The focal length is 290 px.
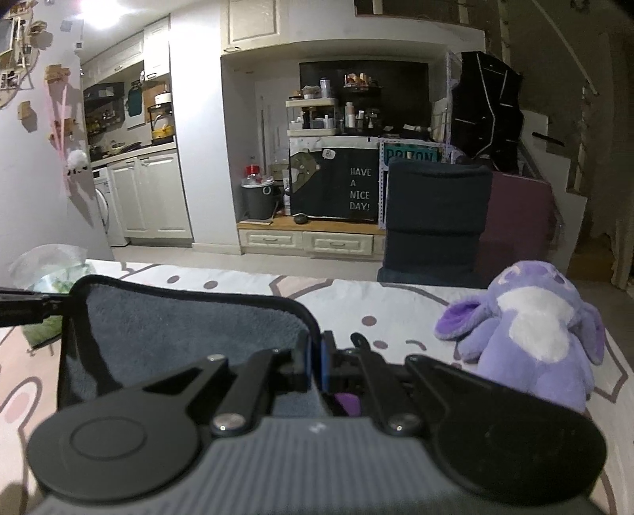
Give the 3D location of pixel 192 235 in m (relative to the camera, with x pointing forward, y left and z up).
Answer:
(2.279, 1.027, 0.276)

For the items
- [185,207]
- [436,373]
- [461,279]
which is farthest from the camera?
[185,207]

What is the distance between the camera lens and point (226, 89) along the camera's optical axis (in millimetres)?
1675

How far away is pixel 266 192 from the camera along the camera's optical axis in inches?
81.51

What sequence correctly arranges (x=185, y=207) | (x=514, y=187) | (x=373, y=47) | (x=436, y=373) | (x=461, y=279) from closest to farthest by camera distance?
(x=436, y=373), (x=461, y=279), (x=514, y=187), (x=373, y=47), (x=185, y=207)

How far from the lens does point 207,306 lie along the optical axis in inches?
6.92

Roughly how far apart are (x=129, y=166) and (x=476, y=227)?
2.574 m

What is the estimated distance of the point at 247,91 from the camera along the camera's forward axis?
1936mm

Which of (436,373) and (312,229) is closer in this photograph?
(436,373)

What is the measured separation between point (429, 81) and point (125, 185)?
264.0 centimetres

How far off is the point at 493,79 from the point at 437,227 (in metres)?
1.145

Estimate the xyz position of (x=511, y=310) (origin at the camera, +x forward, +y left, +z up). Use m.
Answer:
(0.284, -0.224, -0.048)

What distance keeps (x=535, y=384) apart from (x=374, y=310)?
238 millimetres

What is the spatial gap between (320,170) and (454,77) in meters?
1.078

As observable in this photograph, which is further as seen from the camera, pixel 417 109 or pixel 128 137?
pixel 128 137

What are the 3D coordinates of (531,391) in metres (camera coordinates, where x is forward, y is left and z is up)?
(0.206, -0.204, -0.116)

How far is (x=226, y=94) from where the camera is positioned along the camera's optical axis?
1701 mm

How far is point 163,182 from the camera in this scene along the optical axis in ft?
6.861

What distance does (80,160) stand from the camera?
2.545ft

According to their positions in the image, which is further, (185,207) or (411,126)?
(185,207)

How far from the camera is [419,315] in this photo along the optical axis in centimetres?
38.4

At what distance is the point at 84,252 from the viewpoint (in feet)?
1.268

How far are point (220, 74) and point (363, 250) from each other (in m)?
1.576
